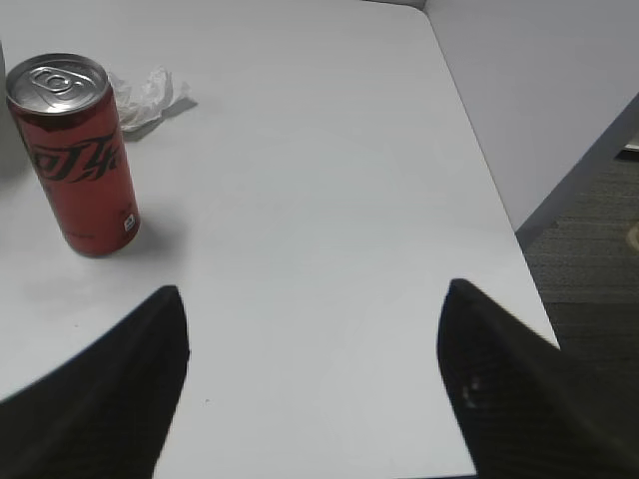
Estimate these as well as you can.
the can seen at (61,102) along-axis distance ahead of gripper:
17.9 centimeters
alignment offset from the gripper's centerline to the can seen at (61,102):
13.7 centimeters to the left, 2.0 centimeters up
